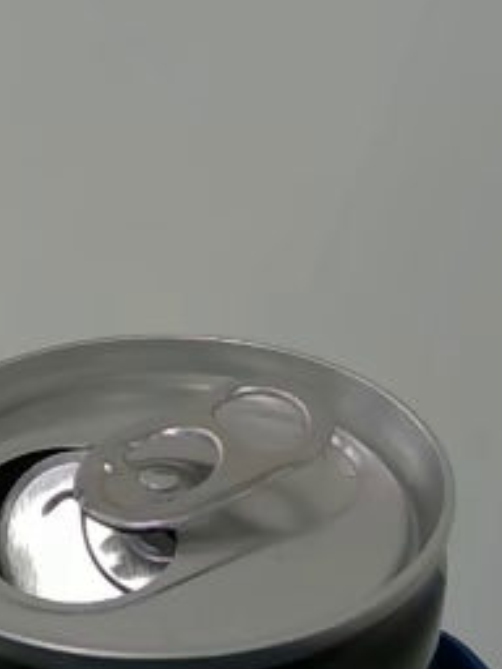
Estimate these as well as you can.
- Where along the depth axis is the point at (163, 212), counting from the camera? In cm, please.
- Around 34.8 centimeters
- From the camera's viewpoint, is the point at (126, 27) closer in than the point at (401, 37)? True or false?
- False
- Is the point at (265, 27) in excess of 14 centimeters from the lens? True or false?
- True
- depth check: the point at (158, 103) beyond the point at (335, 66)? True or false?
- True
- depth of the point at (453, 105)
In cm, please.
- Around 25.8 centimeters
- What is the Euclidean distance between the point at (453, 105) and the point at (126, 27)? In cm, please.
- Around 12.5 centimeters
